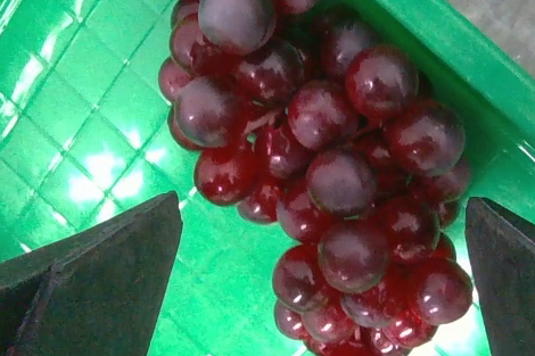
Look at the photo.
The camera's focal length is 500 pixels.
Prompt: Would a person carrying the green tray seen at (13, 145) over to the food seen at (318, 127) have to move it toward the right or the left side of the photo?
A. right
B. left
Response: A

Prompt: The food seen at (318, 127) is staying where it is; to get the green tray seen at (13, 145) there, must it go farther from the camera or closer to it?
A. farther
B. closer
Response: B

